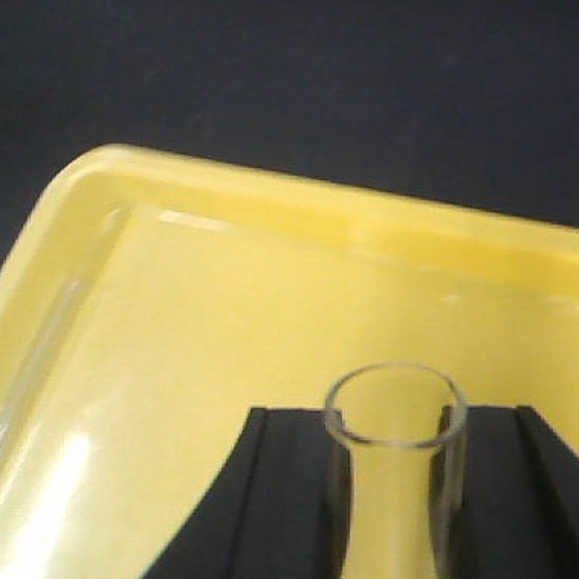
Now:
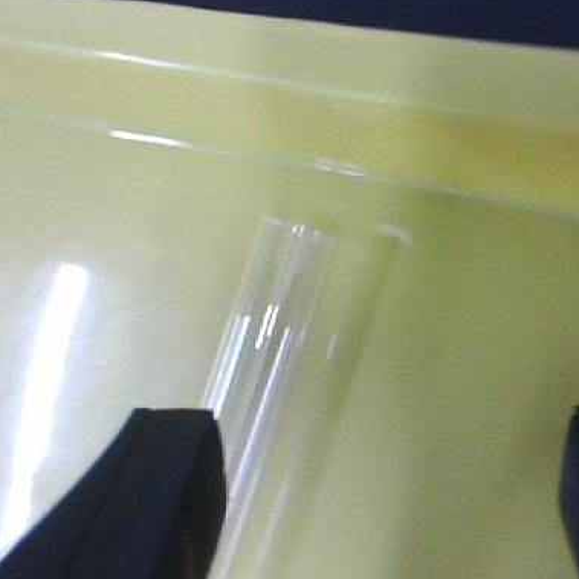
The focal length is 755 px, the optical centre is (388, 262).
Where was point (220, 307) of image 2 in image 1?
[341, 333]
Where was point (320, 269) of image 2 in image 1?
[395, 315]
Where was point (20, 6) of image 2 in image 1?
[273, 184]
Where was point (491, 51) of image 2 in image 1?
[485, 215]
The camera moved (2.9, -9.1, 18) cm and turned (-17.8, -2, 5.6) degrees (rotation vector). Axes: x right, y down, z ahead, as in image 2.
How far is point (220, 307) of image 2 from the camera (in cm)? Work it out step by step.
Match in image 1: (341, 333)
Lens distortion: small
With the camera's turn undone = (341, 333) rotated by (17.8, 2, -5.6) degrees = (363, 99)
Disparity in y = 99 - 307 = -208 px
Pixels from centre = 99 - 262 = -163 px
Depth = (focal length × move down - pixels from centre × move ahead) / disparity = (755 × (-9.1) - (-163) × 18) / (-208) = (-6870.5 - (-2934)) / (-208) = -3936.5 / (-208) = 18.9 cm
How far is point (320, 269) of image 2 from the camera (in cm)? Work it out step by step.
Match in image 1: (395, 315)
Lens distortion: small
With the camera's turn undone = (395, 315) rotated by (17.8, 2, -5.6) degrees = (416, 75)
Disparity in y = 75 - 269 = -194 px
Pixels from centre = 75 - 262 = -187 px
Depth = (focal length × move down - pixels from centre × move ahead) / disparity = (755 × (-9.1) - (-187) × 18) / (-194) = (-6870.5 - (-3366)) / (-194) = -3504.5 / (-194) = 18.1 cm
